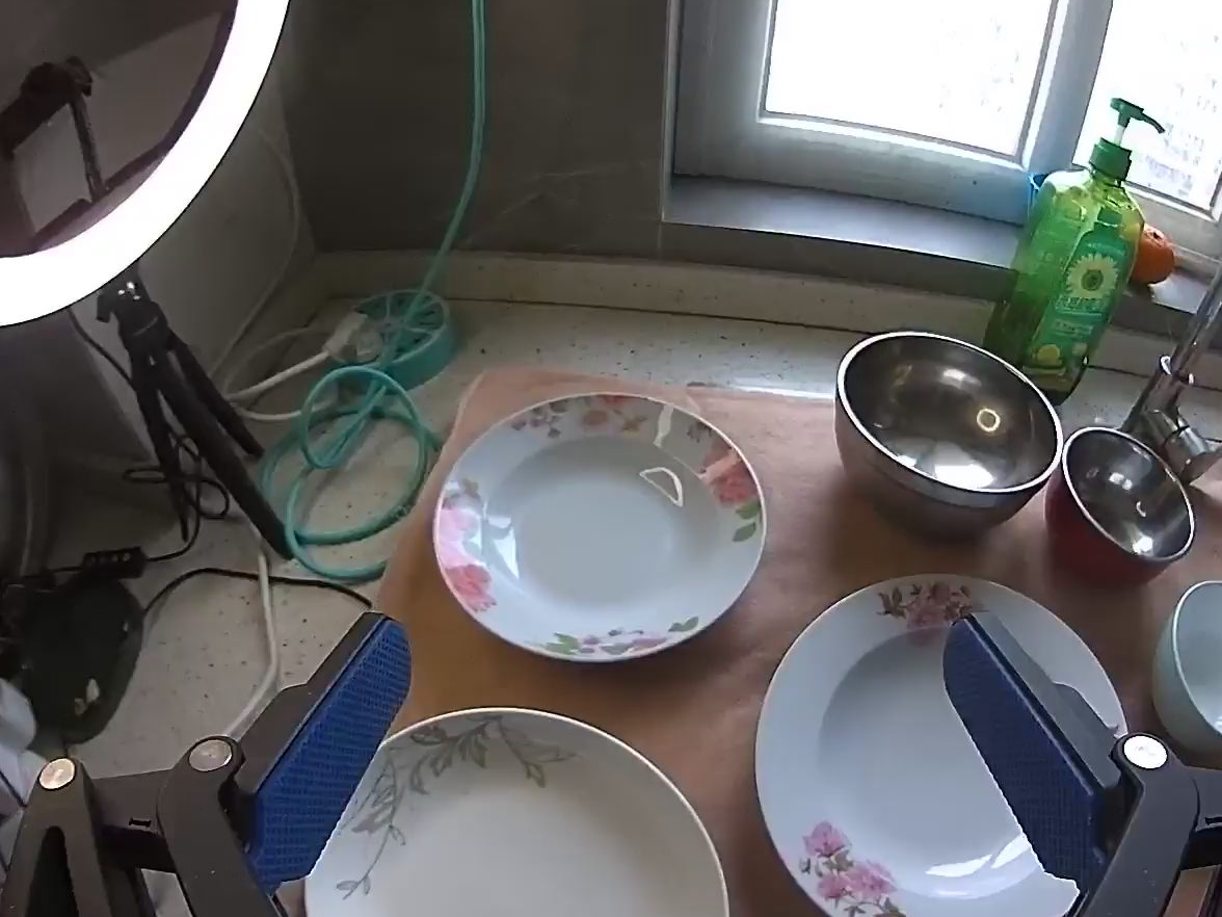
### Which is nearer in depth, the white plate @ 883,807 or the green soap bottle?
white plate

### Test: the rose-rimmed plate @ 600,526 width greater than 12 inches? Return a boolean.
false

### What's the spatial distance between the green soap bottle @ 1080,244 and the white plate @ 883,807 (inches)? Digits only.
16.2

